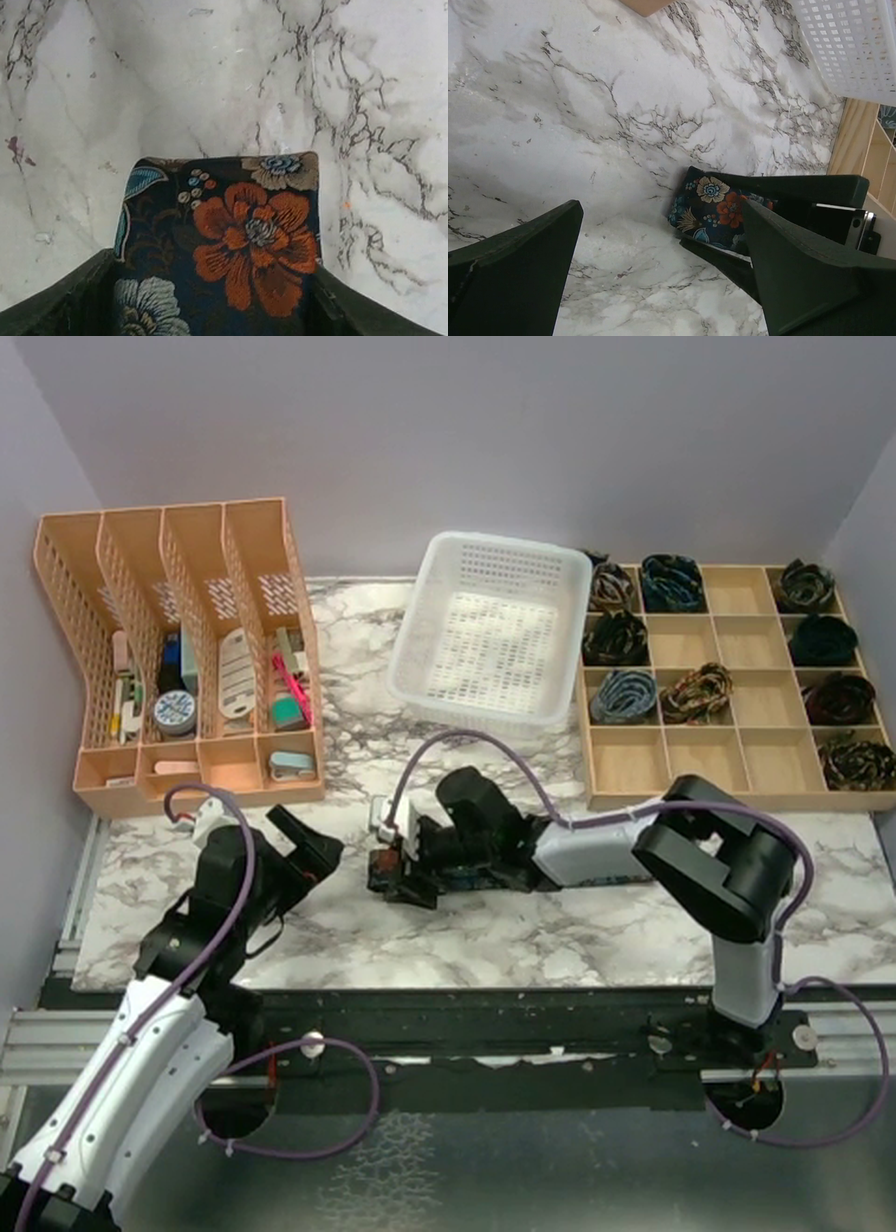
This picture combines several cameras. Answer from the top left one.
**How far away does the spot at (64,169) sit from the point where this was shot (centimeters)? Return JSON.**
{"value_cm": 16.7}

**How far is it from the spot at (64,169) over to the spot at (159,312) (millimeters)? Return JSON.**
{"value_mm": 86}

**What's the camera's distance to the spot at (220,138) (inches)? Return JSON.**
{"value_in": 6.7}

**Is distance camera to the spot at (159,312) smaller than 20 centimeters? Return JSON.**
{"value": true}

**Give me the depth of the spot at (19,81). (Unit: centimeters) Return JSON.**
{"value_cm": 17.6}

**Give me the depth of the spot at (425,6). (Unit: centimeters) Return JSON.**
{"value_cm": 18.7}

